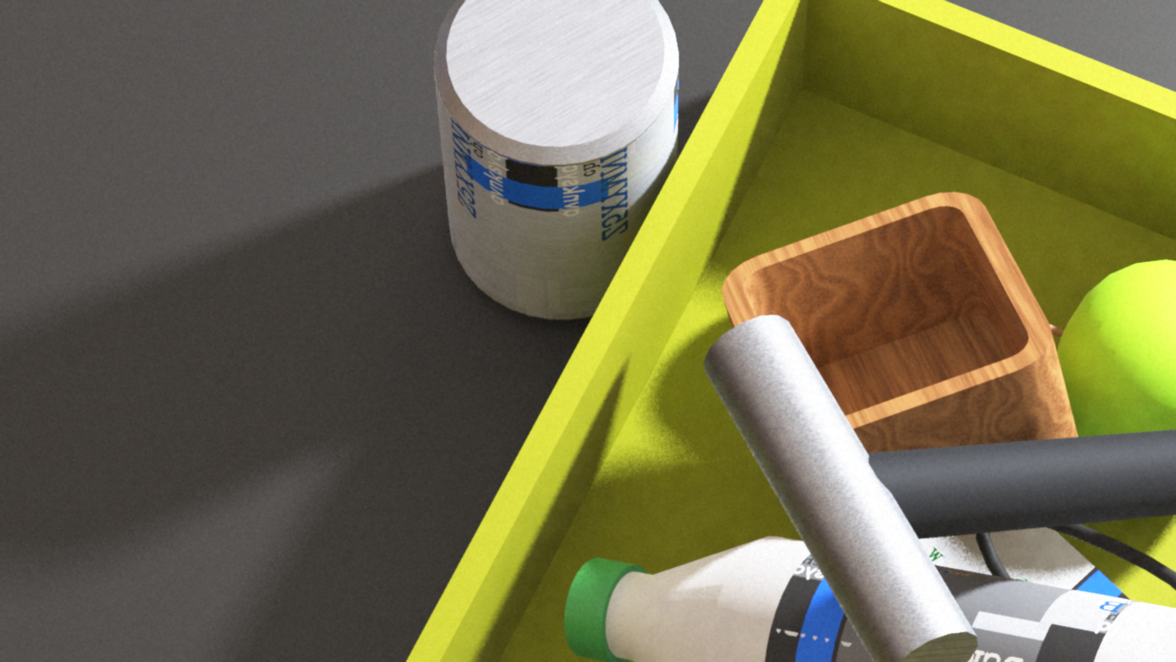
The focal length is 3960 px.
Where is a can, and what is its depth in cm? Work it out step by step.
Position in the image: (553, 142)
Edge pixels: (443, 160), (676, 160)
Size in the image = 676 - 443 = 233 px
True size ~ 7.2 cm
Depth = focal length * true size / size in the image = 3960 * 7.2 / 233 = 122.4 cm
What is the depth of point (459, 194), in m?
1.23
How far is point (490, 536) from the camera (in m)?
1.16
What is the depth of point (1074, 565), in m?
1.21
